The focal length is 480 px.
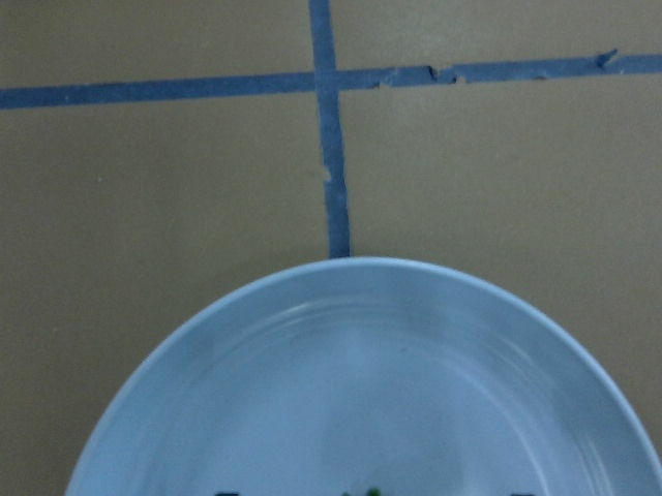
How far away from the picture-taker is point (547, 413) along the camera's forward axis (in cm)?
17.9

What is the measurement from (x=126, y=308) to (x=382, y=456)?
0.376 ft

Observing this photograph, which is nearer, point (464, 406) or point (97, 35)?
point (464, 406)

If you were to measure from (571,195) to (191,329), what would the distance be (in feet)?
0.542

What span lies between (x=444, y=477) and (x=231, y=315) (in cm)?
10.0

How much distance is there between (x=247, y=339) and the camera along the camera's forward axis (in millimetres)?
180

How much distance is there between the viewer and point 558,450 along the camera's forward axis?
0.177m

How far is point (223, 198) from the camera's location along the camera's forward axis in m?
0.201

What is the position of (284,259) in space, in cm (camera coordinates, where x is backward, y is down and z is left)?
(-19.7, 0.6, 1.9)

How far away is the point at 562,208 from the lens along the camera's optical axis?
0.205 metres

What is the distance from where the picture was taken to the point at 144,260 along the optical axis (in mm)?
195

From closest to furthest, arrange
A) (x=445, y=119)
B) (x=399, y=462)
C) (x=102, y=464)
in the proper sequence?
(x=102, y=464) → (x=399, y=462) → (x=445, y=119)

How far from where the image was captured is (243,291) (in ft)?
0.548

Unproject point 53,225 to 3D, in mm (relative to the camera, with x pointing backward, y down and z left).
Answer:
(-196, -8, 115)

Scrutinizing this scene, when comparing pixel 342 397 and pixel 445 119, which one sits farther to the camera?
pixel 445 119

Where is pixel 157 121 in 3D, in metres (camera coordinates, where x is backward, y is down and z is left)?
(-0.208, -0.054, 0.076)

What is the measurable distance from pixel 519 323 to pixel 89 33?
222mm

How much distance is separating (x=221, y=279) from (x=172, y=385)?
45 millimetres

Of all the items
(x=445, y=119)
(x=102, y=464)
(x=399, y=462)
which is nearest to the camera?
(x=102, y=464)

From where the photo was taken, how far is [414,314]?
185 mm

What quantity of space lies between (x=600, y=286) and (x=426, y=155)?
3.57 inches

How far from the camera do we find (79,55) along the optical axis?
0.213 metres
